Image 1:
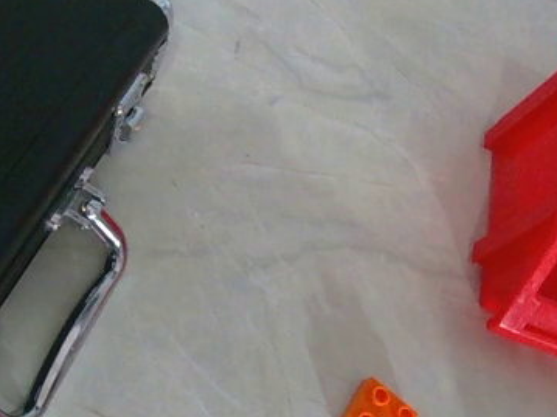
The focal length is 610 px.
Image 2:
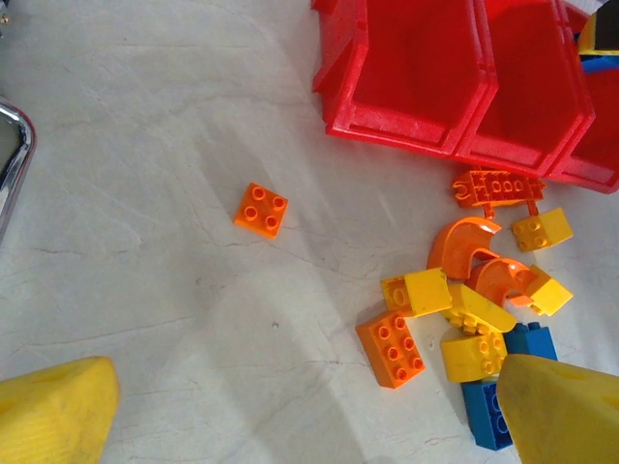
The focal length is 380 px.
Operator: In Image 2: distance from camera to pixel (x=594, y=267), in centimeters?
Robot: 42.5 cm
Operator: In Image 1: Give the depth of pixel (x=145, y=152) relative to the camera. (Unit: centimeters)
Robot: 32.4 cm
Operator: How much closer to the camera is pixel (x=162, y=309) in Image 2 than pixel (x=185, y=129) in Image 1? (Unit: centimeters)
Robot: 10.3 cm
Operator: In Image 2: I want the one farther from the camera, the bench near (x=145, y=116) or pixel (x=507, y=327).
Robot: Pixel (x=507, y=327)
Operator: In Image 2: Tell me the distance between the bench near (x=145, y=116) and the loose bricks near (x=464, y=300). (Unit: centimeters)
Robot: 27.4 cm
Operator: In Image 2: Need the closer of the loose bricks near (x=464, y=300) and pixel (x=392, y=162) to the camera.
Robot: The loose bricks near (x=464, y=300)
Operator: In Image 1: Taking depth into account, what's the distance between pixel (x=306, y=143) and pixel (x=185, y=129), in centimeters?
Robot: 7.3 cm
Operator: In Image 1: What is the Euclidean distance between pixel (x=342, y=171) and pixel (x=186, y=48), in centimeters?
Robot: 11.7 cm
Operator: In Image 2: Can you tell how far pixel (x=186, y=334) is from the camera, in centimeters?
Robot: 23.9 cm
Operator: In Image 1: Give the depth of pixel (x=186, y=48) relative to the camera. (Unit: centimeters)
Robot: 36.6 cm
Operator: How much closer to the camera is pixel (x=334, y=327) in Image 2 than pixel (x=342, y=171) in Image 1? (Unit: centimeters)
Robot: 8.7 cm
